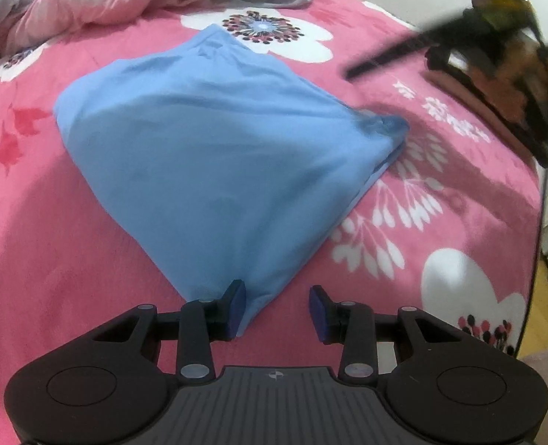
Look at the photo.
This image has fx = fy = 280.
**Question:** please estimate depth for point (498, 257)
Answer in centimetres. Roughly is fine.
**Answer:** about 20 centimetres

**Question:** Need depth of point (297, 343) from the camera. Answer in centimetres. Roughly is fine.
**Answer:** about 14 centimetres

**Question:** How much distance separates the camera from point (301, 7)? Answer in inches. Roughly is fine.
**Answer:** about 16 inches

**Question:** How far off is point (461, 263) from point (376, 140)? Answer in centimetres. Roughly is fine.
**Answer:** about 13 centimetres

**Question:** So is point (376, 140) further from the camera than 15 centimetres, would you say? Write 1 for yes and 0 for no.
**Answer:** 1

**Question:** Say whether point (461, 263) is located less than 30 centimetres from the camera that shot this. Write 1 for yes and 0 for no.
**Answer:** 1

